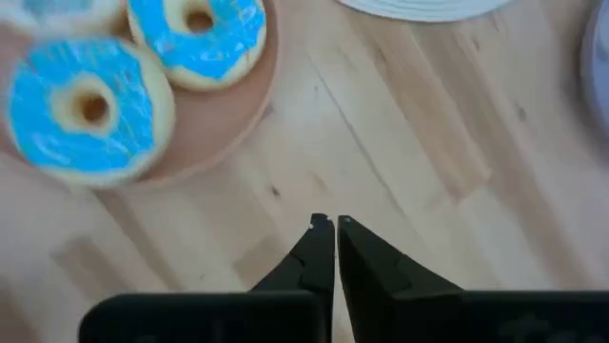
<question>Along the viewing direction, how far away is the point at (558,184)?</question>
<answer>About 28.5 centimeters</answer>
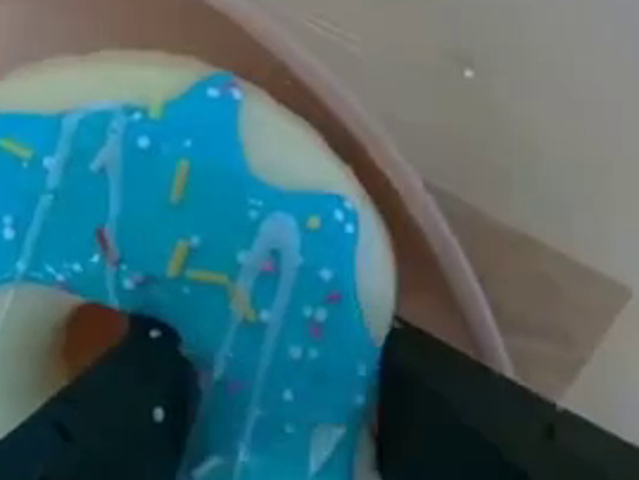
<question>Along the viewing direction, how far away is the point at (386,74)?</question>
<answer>About 12.5 centimeters</answer>
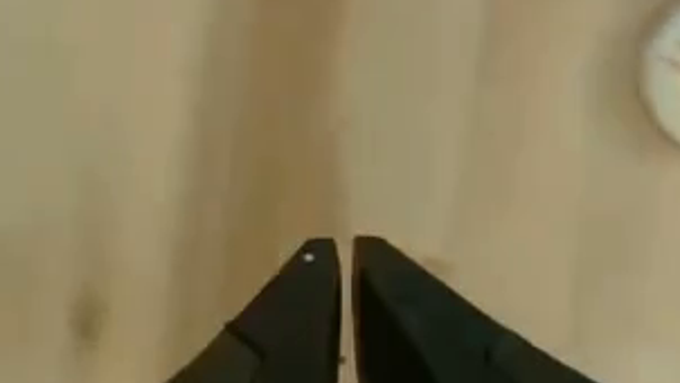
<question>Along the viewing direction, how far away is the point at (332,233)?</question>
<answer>About 19.0 centimeters</answer>
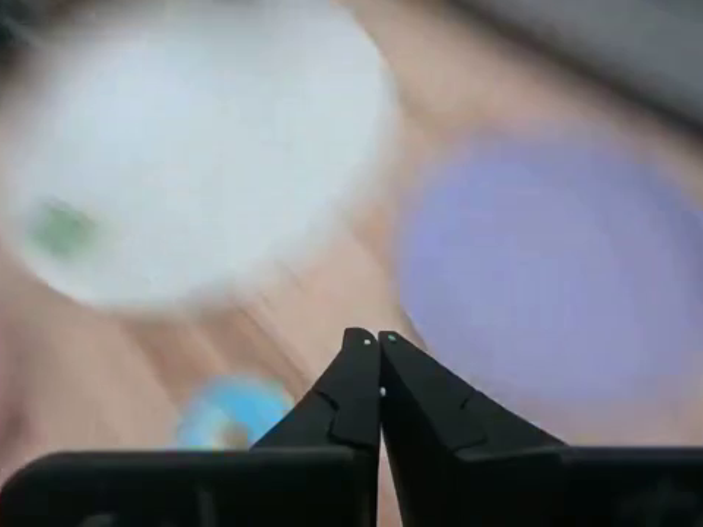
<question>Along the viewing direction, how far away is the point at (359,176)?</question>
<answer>About 37.7 centimeters</answer>
